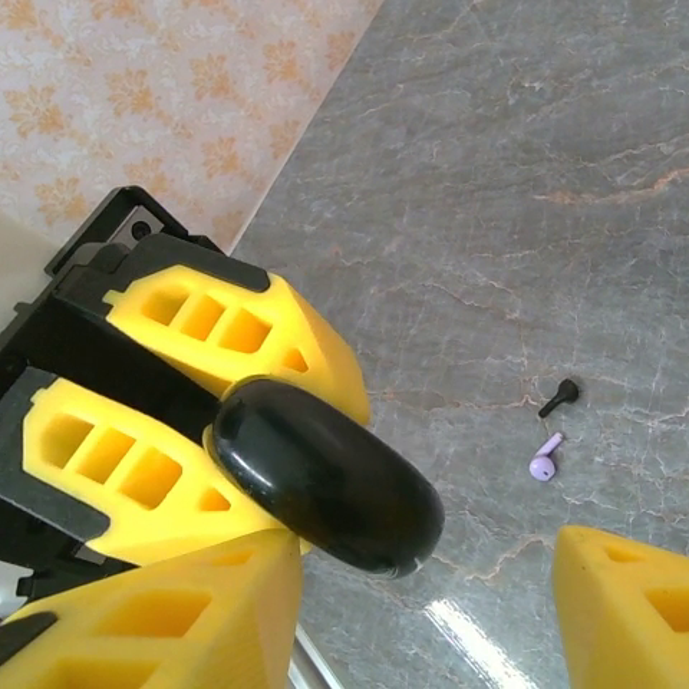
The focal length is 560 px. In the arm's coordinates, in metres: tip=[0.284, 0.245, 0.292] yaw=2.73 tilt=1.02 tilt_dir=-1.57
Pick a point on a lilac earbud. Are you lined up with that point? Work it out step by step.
Lilac earbud: pixel (546, 460)
Going straight down, the gripper lands at: (431, 551)
Gap right in the image ~ -0.081 m, after correcting for the viewing angle (in raw pixels, the point is right of the landing spot)
Gap up in the image ~ 0.078 m
Image right, in the arm's axes = (cos(yaw), sin(yaw)) = (cos(2.73), sin(2.73)) = (-0.916, 0.400)
Image up, in the arm's axes = (-sin(yaw), cos(yaw)) = (-0.400, -0.916)
Move = gap right * image right + gap up * image up = -0.081 * (-0.916, 0.400) + 0.078 * (-0.400, -0.916) = (0.043, -0.104) m
Target = tip + move = (0.284, 0.245) + (0.043, -0.104) = (0.327, 0.141) m
Length of the move = sqrt(0.043**2 + (-0.104)**2) = 0.113 m
Lined up (within 0.02 m)? 0.113 >= 0.02, so no
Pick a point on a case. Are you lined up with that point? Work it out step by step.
Case: pixel (326, 474)
Going straight down, the gripper lands at: (431, 551)
Gap right in the image ~ -0.011 m
Gap up in the image ~ 0.012 m
Image right, in the arm's axes = (cos(yaw), sin(yaw)) = (cos(2.73), sin(2.73)) = (-0.916, 0.400)
Image up, in the arm's axes = (-sin(yaw), cos(yaw)) = (-0.400, -0.916)
Move = gap right * image right + gap up * image up = -0.011 * (-0.916, 0.400) + 0.012 * (-0.400, -0.916) = (0.005, -0.015) m
Target = tip + move = (0.284, 0.245) + (0.005, -0.015) = (0.289, 0.230) m
Length of the move = sqrt(0.005**2 + (-0.015)**2) = 0.016 m
Lined up (within 0.02 m)? 0.016 < 0.02, so yes
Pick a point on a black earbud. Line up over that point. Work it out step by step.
Black earbud: pixel (560, 396)
Going straight down, the gripper lands at: (431, 551)
Gap right in the image ~ -0.066 m, after correcting for the viewing angle (in raw pixels, the point is right of the landing spot)
Gap up in the image ~ 0.118 m
Image right, in the arm's axes = (cos(yaw), sin(yaw)) = (cos(2.73), sin(2.73)) = (-0.916, 0.400)
Image up, in the arm's axes = (-sin(yaw), cos(yaw)) = (-0.400, -0.916)
Move = gap right * image right + gap up * image up = -0.066 * (-0.916, 0.400) + 0.118 * (-0.400, -0.916) = (0.013, -0.134) m
Target = tip + move = (0.284, 0.245) + (0.013, -0.134) = (0.297, 0.111) m
Length of the move = sqrt(0.013**2 + (-0.134)**2) = 0.135 m
Lined up already (within 0.02 m)? 0.135 >= 0.02, so no
